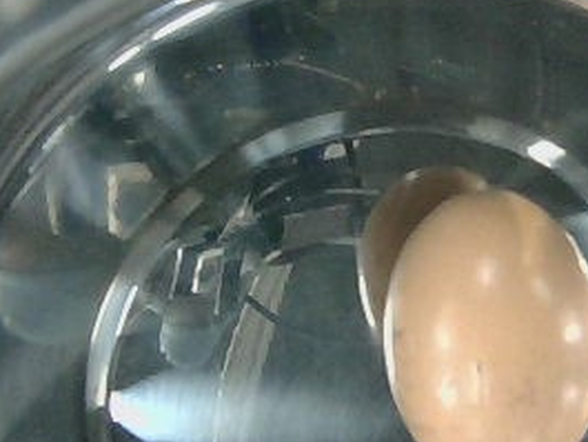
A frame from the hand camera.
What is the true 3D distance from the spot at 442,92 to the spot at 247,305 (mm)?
The segment joining the spot at 442,92 and the spot at 247,305 has a length of 65 millimetres.

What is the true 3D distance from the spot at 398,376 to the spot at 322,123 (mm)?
The segment joining the spot at 398,376 and the spot at 322,123 has a length of 57 millimetres.

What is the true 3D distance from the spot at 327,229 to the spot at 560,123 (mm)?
The segment joining the spot at 327,229 and the spot at 560,123 has a length of 56 millimetres.

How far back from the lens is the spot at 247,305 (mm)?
The image puts the spot at 247,305 at a depth of 235 millimetres.

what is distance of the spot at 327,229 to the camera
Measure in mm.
The image puts the spot at 327,229 at a depth of 229 millimetres.

